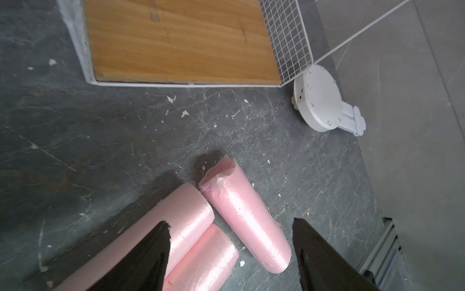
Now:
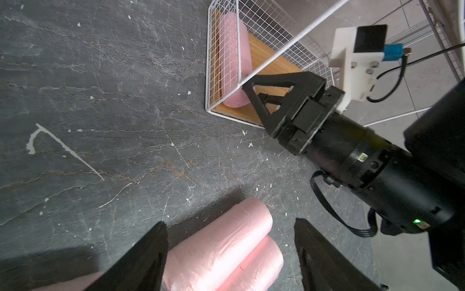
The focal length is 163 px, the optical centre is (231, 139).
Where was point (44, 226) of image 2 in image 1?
out of view
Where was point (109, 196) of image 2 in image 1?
out of view
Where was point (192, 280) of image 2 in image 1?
out of view
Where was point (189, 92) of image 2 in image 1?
[52, 62]
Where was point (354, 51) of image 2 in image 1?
out of view
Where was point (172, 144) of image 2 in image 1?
[34, 146]
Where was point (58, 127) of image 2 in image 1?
out of view
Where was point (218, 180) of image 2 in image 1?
[134, 174]
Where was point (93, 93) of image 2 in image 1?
out of view
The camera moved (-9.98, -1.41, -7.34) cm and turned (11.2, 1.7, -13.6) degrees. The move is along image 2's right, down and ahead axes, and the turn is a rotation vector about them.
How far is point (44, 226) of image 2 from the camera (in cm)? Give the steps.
Match in image 1: out of view, so can't triangulate
Estimated depth ≈ 13.3 cm
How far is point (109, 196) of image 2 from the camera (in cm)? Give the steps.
Match in image 1: out of view, so can't triangulate
Estimated depth ≈ 16.2 cm
